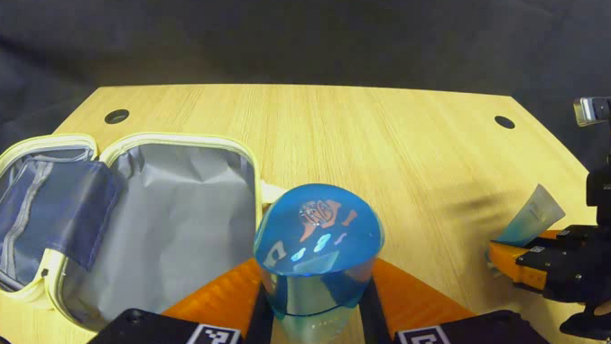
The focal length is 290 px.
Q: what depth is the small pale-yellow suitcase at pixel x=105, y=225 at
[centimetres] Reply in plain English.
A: Its depth is about 31.0 cm.
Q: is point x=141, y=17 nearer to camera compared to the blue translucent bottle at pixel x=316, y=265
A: Nope
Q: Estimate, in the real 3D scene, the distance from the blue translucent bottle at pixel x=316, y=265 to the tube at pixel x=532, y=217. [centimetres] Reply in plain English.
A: approx 29.6 cm
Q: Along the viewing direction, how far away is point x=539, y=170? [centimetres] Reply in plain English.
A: Depth: 46.1 cm.
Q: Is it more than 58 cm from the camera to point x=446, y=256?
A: Nope
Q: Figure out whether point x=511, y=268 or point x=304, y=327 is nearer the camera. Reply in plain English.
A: Point x=304, y=327 is nearer the lens.
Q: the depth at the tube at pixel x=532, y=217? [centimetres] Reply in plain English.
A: Approximately 24.8 cm.
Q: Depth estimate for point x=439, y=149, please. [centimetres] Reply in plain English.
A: 49.5 cm.
